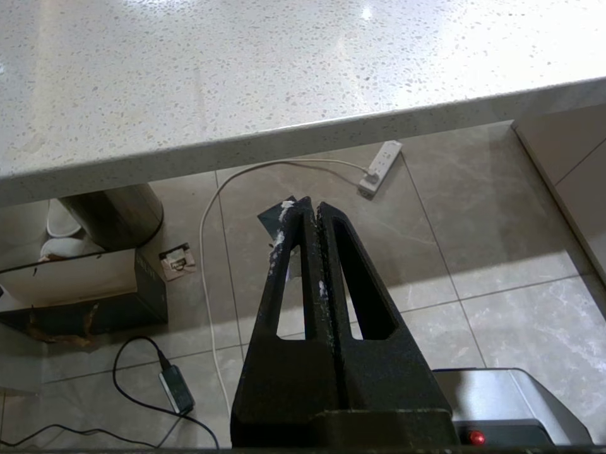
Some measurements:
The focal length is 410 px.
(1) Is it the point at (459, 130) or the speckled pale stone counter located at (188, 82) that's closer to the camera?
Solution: The speckled pale stone counter located at (188, 82).
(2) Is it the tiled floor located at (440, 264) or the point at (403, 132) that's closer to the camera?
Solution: The point at (403, 132).
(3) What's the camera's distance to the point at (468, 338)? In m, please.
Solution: 1.116 m.
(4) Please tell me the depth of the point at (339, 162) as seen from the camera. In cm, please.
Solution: 135.4 cm.
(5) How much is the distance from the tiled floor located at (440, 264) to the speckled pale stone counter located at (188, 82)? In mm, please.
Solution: 1025 mm.
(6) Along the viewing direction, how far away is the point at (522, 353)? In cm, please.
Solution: 110.4 cm.
